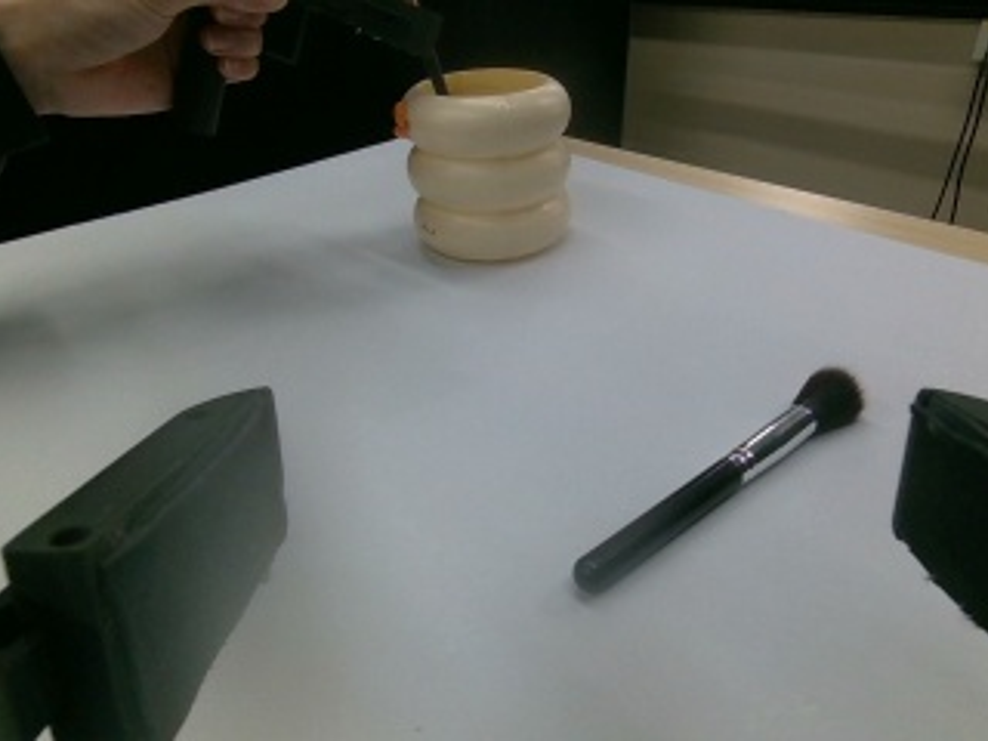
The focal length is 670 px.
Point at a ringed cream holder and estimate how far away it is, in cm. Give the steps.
Position in the image: (489, 159)
Endpoints: (409, 165), (569, 165)
Size in the image = 569 − 409 = 160 px
Real size ≈ 9.6 cm
Depth = focal length × real size / size in the image = 670 × 9.6 / 160 = 40.2 cm
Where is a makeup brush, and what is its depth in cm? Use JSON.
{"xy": [822, 409], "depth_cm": 26.7}
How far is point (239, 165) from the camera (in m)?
0.927
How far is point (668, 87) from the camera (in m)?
1.657
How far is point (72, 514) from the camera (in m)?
0.060
